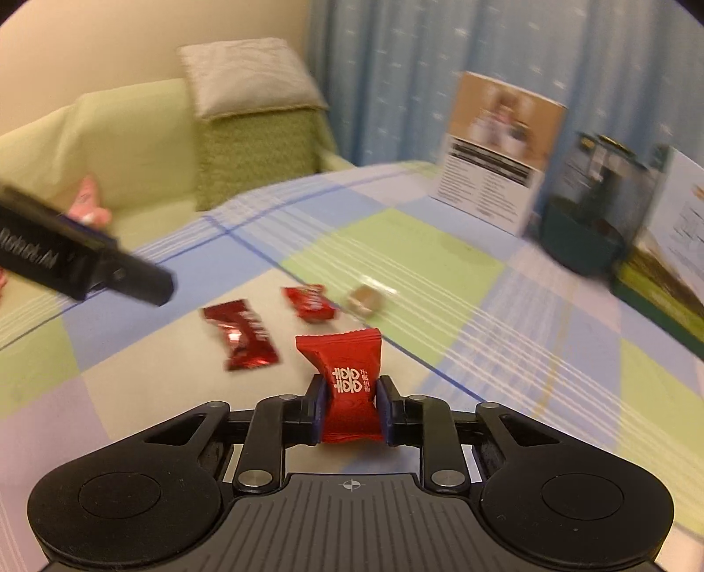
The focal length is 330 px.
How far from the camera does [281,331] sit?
0.678 ft

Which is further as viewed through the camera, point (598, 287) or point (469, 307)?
point (598, 287)

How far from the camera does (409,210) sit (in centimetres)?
37.3

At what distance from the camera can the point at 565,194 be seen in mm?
322

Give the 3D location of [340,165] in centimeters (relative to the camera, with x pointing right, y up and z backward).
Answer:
(-3.5, 47.6, -106.3)

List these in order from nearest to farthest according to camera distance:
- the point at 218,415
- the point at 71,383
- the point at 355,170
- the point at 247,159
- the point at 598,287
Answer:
1. the point at 218,415
2. the point at 71,383
3. the point at 598,287
4. the point at 355,170
5. the point at 247,159

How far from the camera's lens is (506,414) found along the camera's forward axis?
81mm

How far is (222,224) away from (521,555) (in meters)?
0.329

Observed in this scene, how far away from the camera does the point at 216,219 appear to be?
308 mm

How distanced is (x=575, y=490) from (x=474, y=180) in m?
0.398

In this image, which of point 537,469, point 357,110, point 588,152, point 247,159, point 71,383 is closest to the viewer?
point 537,469

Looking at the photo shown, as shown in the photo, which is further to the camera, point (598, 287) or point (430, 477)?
point (598, 287)

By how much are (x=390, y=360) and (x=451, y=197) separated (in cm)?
28.9

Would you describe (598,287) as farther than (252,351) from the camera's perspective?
Yes

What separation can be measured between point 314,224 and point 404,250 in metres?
0.091

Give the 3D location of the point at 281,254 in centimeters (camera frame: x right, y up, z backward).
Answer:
(-5.8, 4.2, -27.2)

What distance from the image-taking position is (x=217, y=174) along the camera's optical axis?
912 millimetres

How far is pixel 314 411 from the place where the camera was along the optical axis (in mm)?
96

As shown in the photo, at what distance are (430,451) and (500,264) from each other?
11.26 inches

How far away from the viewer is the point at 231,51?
81.4 cm

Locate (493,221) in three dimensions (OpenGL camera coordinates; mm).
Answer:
(179, 105, -382)

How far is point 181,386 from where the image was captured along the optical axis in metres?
0.164

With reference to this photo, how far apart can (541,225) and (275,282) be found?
322 millimetres
